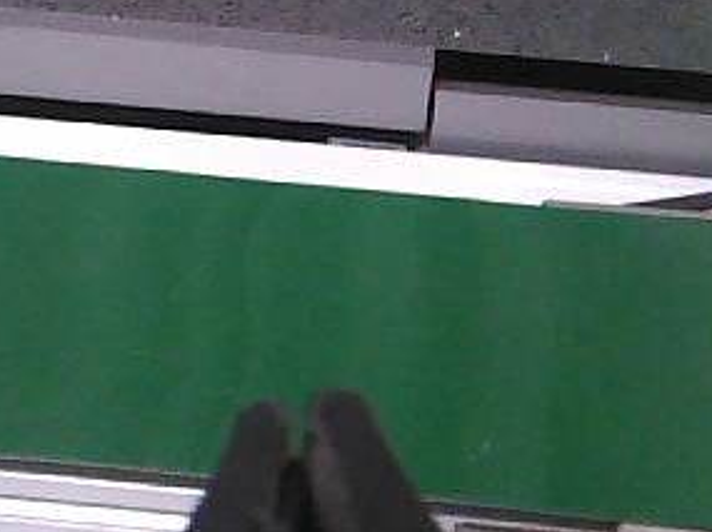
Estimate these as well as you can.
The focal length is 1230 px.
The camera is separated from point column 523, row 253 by 38.2 centimetres.
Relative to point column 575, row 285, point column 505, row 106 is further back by 22.7 centimetres.
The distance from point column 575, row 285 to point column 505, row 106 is 24.2 centimetres.
